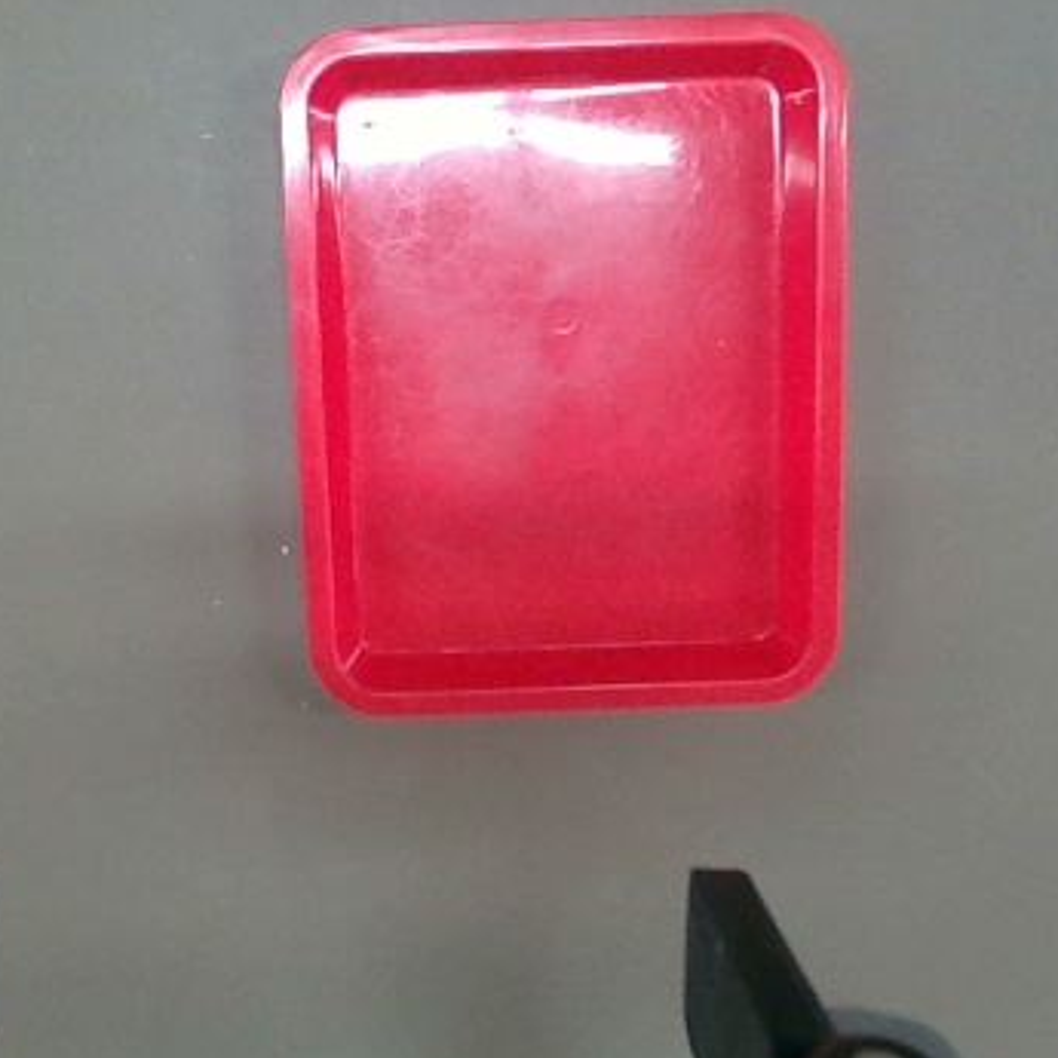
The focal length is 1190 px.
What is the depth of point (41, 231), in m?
0.594
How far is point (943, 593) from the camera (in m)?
0.616
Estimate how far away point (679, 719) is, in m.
0.629
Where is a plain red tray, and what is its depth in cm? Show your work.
Location: (565, 228)
Edge pixels: (561, 24), (584, 707)
Span in the image = sqrt((584 - 561)^2 + (707 - 24)^2) = 683 px
Actual span ≈ 32.9 cm
Distance from the camera = focal length * actual span / span in the image = 1190 * 32.9 / 683 = 57.3 cm
